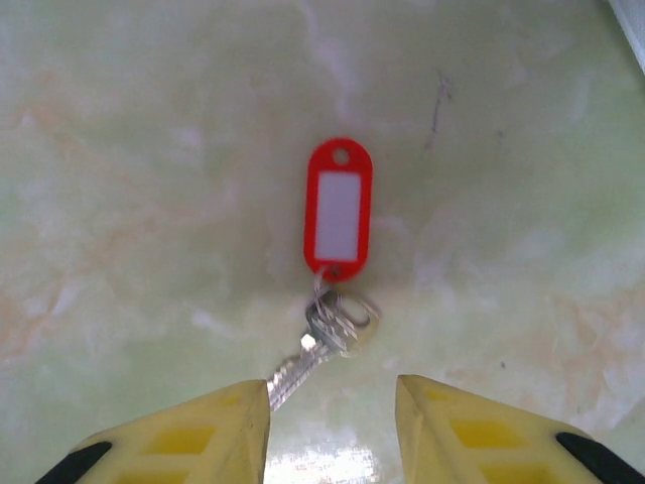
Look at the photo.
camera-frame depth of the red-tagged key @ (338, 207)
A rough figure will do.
Around 14 centimeters.
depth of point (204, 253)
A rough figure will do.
Around 14 centimeters.
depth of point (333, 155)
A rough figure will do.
Around 14 centimeters.
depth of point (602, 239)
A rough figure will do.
Around 14 centimeters.
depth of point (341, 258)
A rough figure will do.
Around 14 centimeters.
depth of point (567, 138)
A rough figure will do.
Around 14 centimeters.
